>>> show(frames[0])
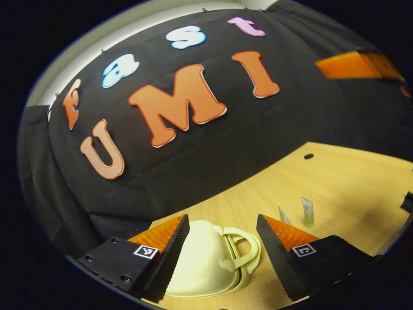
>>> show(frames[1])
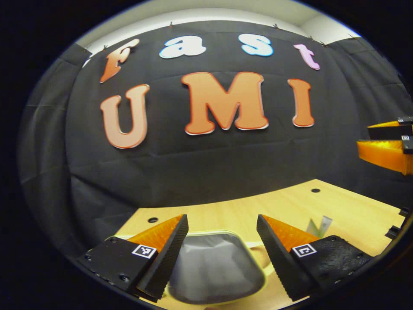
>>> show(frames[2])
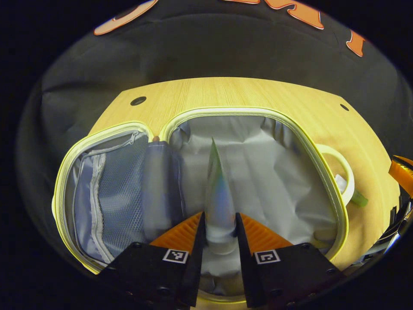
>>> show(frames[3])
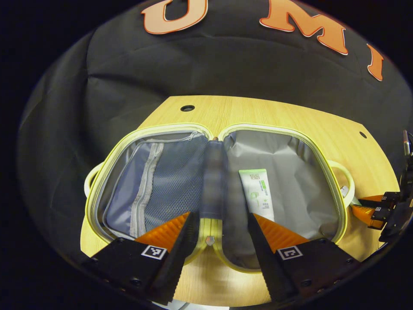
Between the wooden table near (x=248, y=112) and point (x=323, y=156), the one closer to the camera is point (x=323, y=156).
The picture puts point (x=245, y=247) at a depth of 161 mm.
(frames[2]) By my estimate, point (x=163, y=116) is 333 mm from the camera.
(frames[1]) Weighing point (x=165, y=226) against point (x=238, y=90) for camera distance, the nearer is point (x=165, y=226).
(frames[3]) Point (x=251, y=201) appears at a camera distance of 211 mm.
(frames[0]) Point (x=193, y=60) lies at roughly 533 mm from the camera.
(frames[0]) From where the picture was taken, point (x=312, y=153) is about 563 mm away.
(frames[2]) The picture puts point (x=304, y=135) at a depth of 178 mm.
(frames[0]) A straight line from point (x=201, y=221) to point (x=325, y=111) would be 1007 mm long.
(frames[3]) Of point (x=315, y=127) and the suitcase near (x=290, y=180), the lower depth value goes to the suitcase near (x=290, y=180).
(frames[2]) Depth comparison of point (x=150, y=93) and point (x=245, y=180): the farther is point (x=150, y=93).
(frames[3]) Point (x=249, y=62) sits 380 mm from the camera.
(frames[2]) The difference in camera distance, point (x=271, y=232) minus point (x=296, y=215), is -70 mm.
